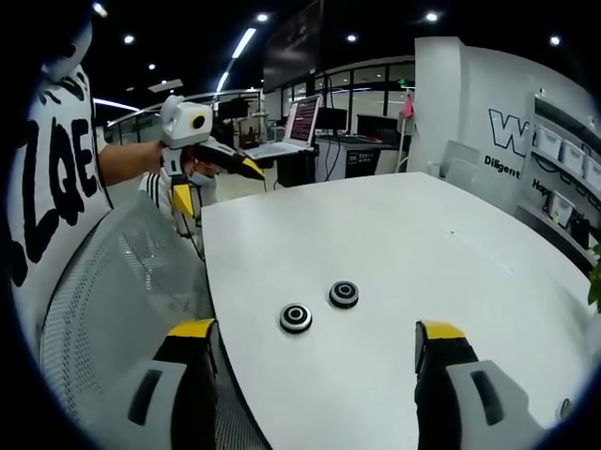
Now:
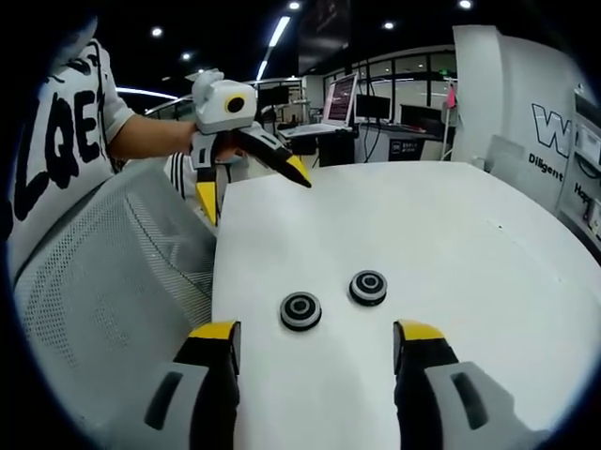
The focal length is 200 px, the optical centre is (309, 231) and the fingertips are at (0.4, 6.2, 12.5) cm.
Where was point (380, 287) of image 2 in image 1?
[353, 293]
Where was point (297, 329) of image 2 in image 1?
[295, 332]
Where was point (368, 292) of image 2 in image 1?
[344, 297]
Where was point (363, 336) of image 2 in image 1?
[345, 335]
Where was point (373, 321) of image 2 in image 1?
[351, 321]
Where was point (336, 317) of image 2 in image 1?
[323, 320]
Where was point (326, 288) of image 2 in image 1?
[309, 296]
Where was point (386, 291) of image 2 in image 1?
[358, 295]
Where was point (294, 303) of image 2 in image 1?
[291, 311]
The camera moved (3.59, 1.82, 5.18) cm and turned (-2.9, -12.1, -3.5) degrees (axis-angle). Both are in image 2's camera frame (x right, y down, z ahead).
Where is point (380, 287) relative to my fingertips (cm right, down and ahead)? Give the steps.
Same point in image 1: (353, 293)
Lens distortion: too large to triangulate
Depth ≈ 21.0 cm
Right of the camera ≈ 8.1 cm
Down from the camera ≈ 6.4 cm
From the fingertips = (right, down, depth) − fingertips = (8.1, 6.4, 21.0) − (0.4, 6.2, 12.5) = (7.7, 0.2, 8.5) cm
Between the fingers? no
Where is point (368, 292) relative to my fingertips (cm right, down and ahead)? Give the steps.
Same point in image 1: (344, 297)
Lens distortion: too large to triangulate
Depth ≈ 20.7 cm
Right of the camera ≈ 6.6 cm
Down from the camera ≈ 6.8 cm
From the fingertips = (right, down, depth) − fingertips = (6.6, 6.8, 20.7) − (0.4, 6.2, 12.5) = (6.2, 0.6, 8.2) cm
Between the fingers? no
